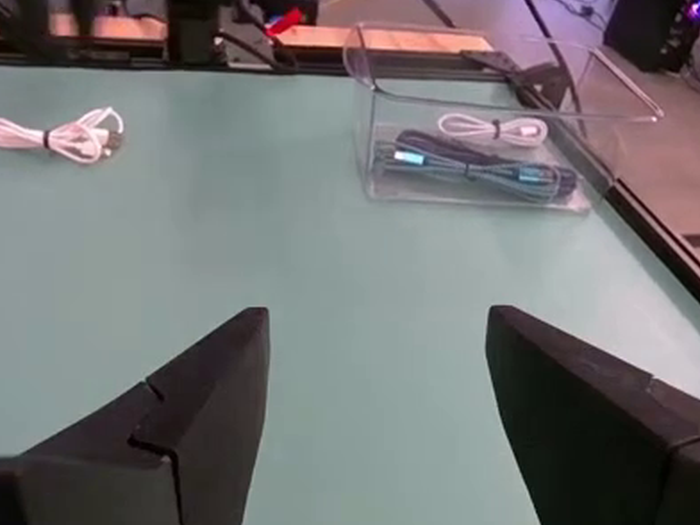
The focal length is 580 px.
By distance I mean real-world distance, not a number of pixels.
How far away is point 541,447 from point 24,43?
615 millimetres

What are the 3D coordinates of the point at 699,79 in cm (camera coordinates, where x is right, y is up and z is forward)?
(181.4, 95.3, 300.6)

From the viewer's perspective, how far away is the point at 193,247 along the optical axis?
1.318ft

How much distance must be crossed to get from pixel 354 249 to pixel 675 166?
230.8 centimetres

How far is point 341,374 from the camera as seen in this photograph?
13.37 inches

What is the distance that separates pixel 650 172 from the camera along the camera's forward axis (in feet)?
7.362

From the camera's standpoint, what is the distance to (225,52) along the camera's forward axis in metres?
0.600

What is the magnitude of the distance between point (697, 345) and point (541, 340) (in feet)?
1.211

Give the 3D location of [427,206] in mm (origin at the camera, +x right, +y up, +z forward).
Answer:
(63, 46, 475)

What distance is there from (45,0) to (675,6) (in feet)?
10.724

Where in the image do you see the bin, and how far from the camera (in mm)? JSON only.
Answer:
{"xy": [495, 149], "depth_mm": 455}

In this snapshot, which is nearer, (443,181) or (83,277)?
(83,277)

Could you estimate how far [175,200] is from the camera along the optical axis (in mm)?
436

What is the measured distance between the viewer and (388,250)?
1.400ft

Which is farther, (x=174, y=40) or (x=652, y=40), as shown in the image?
(x=652, y=40)

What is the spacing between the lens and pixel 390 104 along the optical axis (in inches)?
16.16

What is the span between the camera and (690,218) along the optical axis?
6.657 ft

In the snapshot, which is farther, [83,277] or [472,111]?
[472,111]
